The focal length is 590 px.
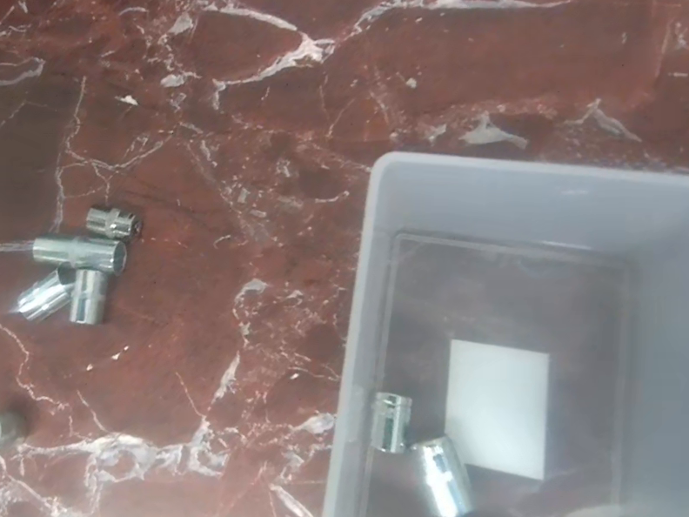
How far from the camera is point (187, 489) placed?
10.55 inches

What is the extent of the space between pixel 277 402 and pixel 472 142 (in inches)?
5.54

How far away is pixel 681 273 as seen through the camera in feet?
0.816

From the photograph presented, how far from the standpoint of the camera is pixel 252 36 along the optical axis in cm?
30.8

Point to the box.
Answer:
[357, 407]

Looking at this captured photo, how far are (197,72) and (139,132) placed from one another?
4.3 centimetres

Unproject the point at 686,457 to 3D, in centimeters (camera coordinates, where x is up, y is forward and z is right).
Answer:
(-5.8, 23.2, 10.2)

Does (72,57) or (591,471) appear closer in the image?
(591,471)

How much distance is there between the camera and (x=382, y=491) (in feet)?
0.869

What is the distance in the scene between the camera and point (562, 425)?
0.269 meters

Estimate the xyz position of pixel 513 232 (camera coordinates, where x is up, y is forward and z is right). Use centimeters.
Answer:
(1.1, 27.1, 6.3)

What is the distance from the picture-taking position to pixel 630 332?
10.81 inches

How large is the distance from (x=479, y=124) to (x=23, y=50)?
257mm

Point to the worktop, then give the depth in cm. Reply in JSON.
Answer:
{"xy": [519, 9], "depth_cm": 30.4}

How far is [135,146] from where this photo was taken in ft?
0.985

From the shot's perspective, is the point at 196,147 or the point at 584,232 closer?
the point at 584,232

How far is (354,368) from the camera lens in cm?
21.0

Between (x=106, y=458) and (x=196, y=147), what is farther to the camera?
(x=196, y=147)

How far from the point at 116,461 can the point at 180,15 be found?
0.225 metres
